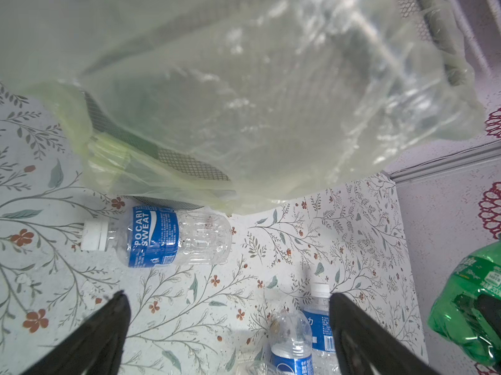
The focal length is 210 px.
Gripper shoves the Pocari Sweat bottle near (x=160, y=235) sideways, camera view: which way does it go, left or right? left
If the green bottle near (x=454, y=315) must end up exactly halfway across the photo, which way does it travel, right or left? left
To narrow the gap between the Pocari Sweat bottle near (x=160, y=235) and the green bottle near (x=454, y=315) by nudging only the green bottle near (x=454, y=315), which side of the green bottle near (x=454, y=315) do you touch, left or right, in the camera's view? right
